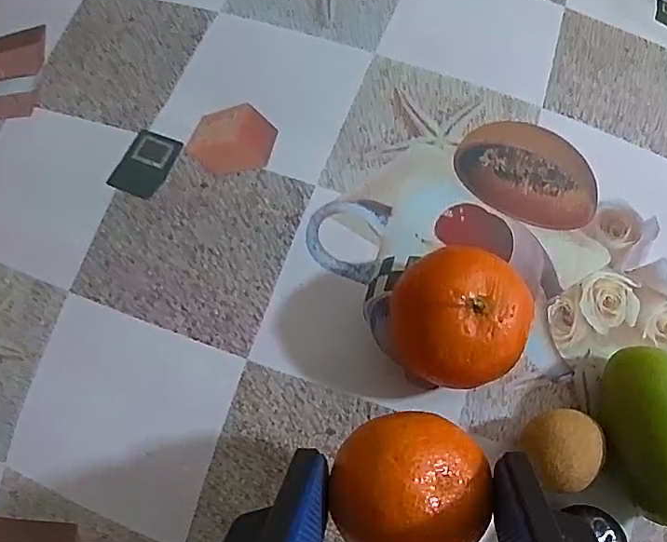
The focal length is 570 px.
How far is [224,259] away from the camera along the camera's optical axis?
17.8 centimetres

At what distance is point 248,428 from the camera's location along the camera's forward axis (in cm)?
16.1

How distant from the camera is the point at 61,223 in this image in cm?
18.3

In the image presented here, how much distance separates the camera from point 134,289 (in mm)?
175

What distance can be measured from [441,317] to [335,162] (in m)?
0.074

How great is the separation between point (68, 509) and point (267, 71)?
16.3cm

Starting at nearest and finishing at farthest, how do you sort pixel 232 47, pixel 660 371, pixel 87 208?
pixel 660 371 < pixel 87 208 < pixel 232 47

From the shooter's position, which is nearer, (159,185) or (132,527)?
(132,527)

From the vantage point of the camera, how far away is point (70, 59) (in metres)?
0.206

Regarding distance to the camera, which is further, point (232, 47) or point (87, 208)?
point (232, 47)

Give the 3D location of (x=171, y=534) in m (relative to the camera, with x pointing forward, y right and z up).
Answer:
(0.150, -0.049, -0.075)

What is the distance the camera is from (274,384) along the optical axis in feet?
0.542

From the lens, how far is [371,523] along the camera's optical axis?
10.5 cm

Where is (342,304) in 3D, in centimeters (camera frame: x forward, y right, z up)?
(17.3, 0.3, -1.0)

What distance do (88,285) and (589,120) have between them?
186 mm

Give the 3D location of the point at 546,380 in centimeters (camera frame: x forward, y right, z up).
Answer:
(16.6, 6.5, -3.3)

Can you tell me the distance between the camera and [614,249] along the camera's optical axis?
0.180 meters

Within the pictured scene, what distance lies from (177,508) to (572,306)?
137 millimetres

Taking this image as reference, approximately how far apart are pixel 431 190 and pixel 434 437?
3.83 inches

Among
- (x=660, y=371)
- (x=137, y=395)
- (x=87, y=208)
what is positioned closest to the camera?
(x=660, y=371)

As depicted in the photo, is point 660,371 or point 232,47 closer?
point 660,371

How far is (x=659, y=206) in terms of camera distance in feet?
0.605

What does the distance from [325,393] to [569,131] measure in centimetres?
12.8
